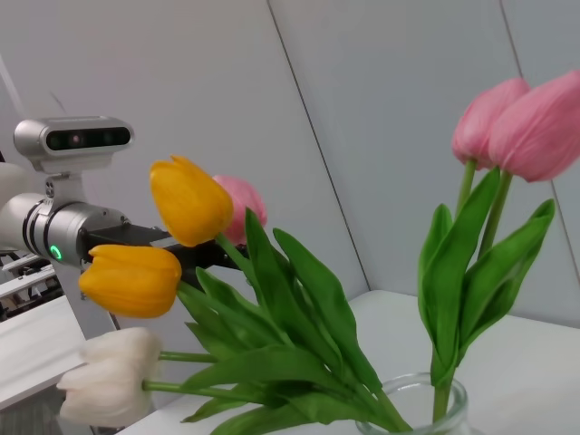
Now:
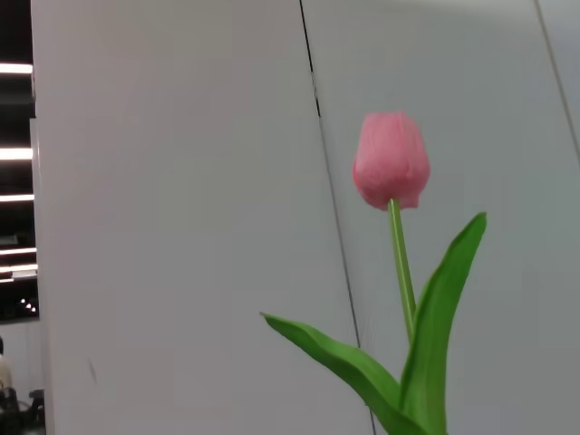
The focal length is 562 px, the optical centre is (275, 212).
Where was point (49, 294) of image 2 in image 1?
out of view
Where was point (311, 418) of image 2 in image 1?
[253, 105]
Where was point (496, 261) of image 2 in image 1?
out of view
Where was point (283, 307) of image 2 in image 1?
[209, 16]
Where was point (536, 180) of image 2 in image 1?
out of view
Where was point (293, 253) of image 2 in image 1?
out of view
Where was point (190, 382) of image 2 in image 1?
[146, 94]
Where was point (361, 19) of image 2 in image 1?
out of view
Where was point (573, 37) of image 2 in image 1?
out of view
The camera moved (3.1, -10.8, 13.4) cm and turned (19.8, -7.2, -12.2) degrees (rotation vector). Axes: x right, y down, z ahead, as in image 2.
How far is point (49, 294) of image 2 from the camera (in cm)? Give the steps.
Same point in image 1: out of view, so can't triangulate
Estimated depth ~ 63.2 cm
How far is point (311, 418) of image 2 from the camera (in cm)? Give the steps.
Same point in image 1: (253, 105)
Lens distortion: small
Corrected for the turn = (253, 105) rotated by (-19.8, 7.2, 12.2) degrees = (326, 305)
Disparity in y = 305 - 418 = -113 px
Pixels from centre = 305 - 212 = 93 px
Depth = (focal length * move down - pixels from centre * move ahead) / disparity = (562 * (-10.8) - 93 * 13.4) / (-113) = (-6069.6 - 1246.2) / (-113) = -7315.8 / (-113) = 64.7 cm
